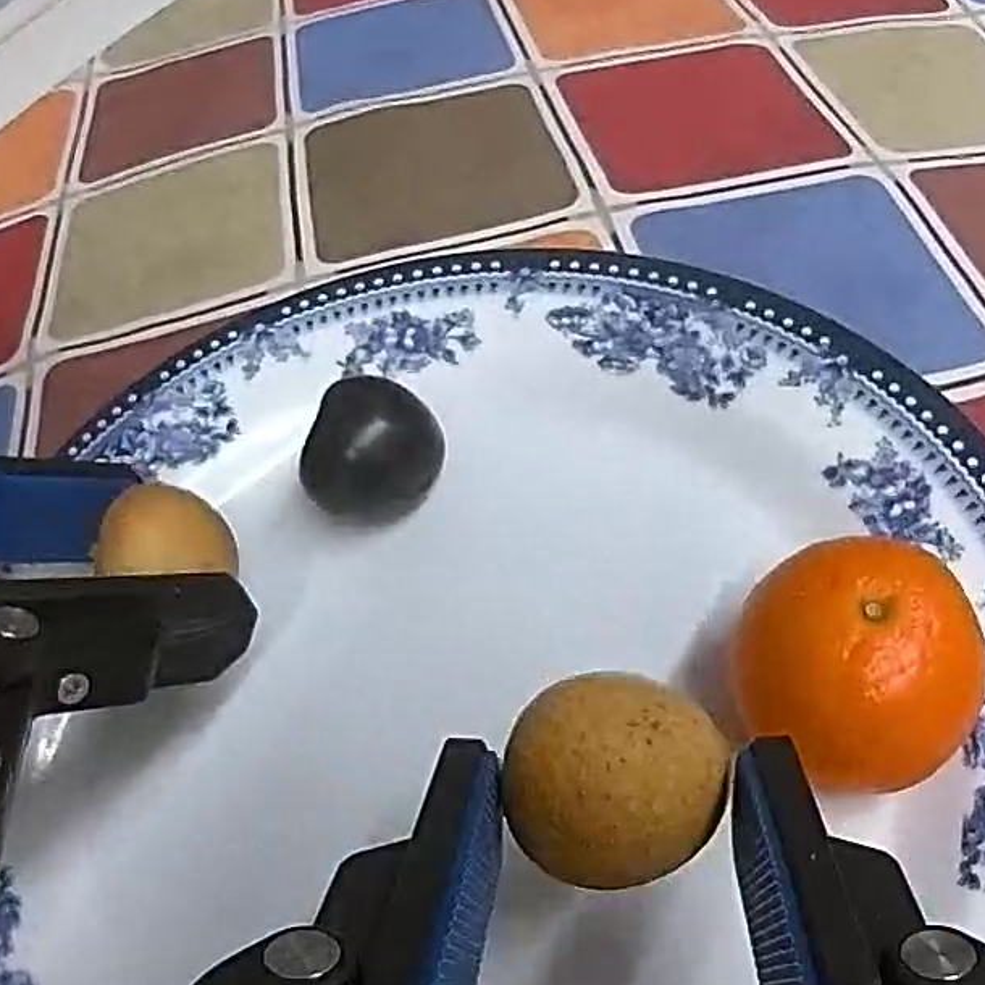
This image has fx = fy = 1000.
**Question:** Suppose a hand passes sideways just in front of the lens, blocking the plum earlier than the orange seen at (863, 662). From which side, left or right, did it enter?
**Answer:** Left

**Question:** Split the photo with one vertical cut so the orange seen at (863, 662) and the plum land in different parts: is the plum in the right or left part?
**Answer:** Left

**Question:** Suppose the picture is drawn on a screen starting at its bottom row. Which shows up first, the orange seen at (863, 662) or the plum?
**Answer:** The orange

